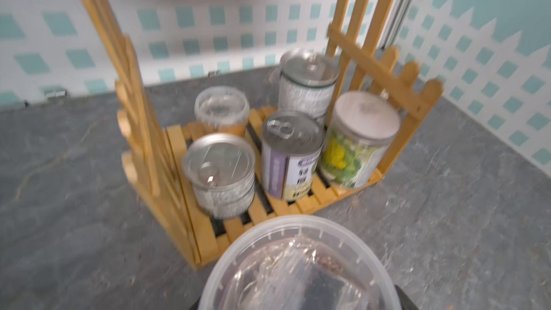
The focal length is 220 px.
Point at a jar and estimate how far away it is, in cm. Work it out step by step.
Pixel: (363, 128)
Edges: (327, 130), (386, 150)
Span in pixels = sqrt((386 - 327)**2 + (150 - 130)**2) = 62 px
Physical span ~ 7.6 cm
Depth = focal length * physical span / span in pixels = 220 * 7.6 / 62 = 27.0 cm
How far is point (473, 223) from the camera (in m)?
0.351
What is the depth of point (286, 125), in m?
0.264
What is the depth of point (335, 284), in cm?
8.2
